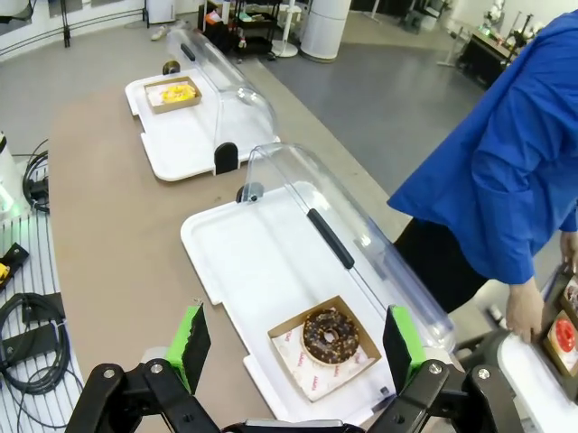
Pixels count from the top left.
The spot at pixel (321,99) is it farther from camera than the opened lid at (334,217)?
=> yes
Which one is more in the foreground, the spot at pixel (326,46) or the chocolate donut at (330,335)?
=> the chocolate donut at (330,335)
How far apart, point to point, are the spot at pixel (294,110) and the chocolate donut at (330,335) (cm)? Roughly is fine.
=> roughly 224 centimeters
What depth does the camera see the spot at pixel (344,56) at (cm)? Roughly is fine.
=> roughly 335 centimeters
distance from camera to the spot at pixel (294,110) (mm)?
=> roughly 2463 millimeters
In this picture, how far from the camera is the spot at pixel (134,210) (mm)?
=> roughly 609 millimeters
